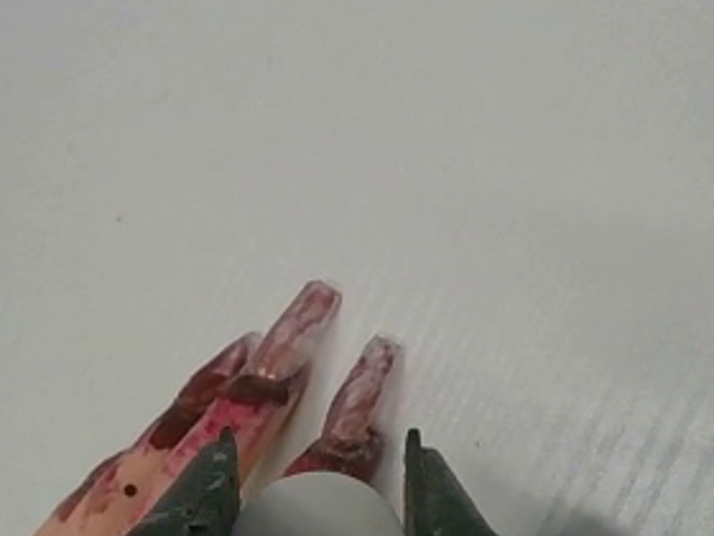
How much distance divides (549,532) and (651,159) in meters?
0.065

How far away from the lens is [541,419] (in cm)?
16.8

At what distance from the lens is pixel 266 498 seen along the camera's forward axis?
12.8 cm

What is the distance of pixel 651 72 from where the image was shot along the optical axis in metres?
0.179

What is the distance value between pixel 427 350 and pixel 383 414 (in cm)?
1.5

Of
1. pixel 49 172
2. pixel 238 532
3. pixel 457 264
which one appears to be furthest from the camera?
pixel 49 172

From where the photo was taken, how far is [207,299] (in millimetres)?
233

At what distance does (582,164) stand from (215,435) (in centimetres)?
8.4

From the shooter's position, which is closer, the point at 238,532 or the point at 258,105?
the point at 238,532

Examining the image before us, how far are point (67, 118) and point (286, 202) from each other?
107 millimetres

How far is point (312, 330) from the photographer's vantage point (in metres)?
0.204

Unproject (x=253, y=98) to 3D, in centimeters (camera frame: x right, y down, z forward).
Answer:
(-2.5, -4.1, 24.9)

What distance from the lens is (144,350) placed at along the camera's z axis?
9.51 inches

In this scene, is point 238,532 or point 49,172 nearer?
point 238,532

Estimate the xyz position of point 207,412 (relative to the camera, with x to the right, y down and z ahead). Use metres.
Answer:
(-0.029, 0.028, 0.195)

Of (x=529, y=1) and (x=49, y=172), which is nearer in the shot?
(x=529, y=1)

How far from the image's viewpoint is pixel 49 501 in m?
0.245

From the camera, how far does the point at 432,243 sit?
196 mm

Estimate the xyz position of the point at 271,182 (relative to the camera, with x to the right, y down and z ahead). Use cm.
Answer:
(-2.0, -1.9, 23.3)

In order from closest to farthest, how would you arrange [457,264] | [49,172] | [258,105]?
[457,264] < [258,105] < [49,172]

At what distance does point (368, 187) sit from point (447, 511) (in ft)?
0.359

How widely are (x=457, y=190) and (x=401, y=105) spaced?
28mm

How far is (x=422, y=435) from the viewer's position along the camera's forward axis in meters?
0.182
